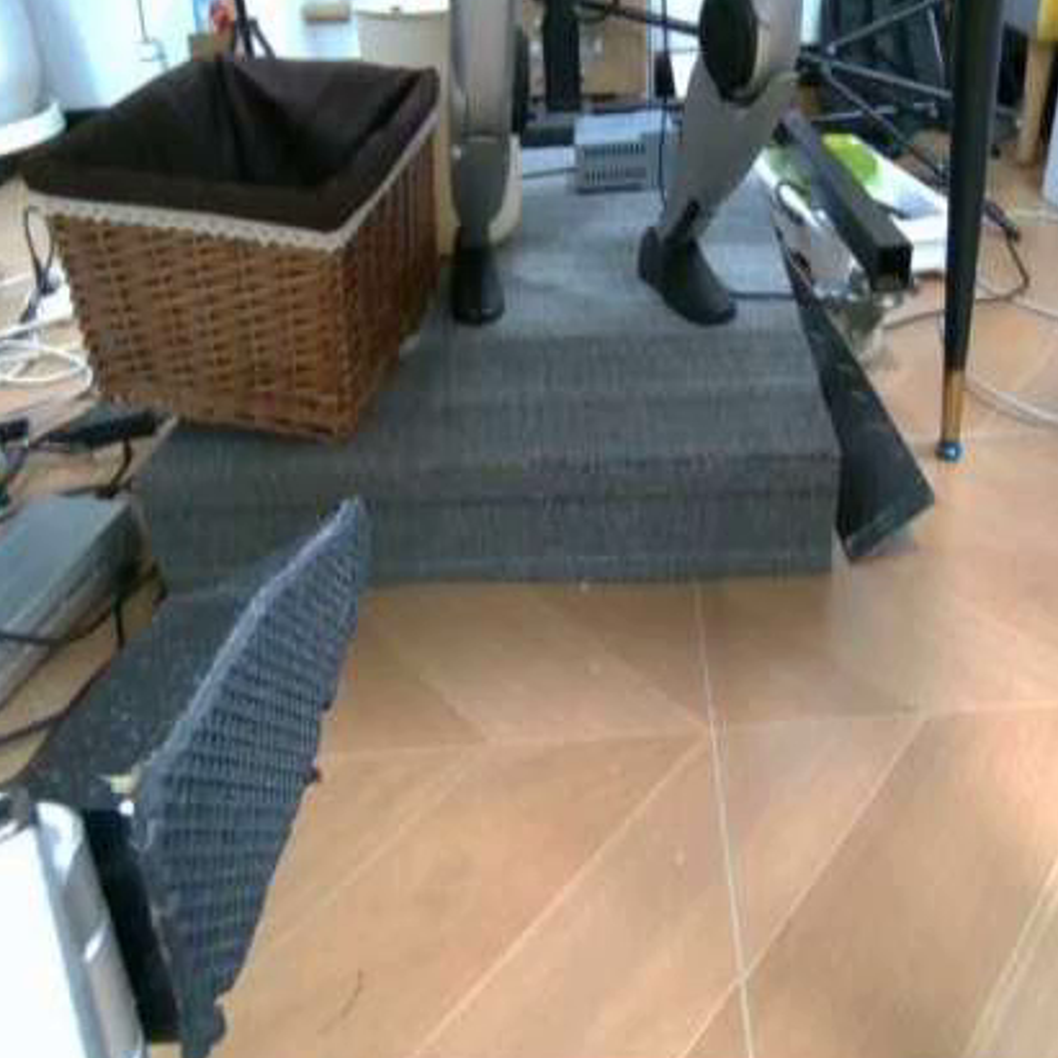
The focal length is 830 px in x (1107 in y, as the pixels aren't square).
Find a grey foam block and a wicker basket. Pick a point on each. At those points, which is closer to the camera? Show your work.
Grey foam block: pixel (521, 428), depth ~ 92.9 cm
Wicker basket: pixel (248, 232), depth ~ 81.8 cm
Comparison: 81.8 < 92.9
Closer: wicker basket
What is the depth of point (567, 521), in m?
0.898
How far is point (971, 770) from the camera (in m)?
0.720
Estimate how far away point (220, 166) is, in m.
1.122
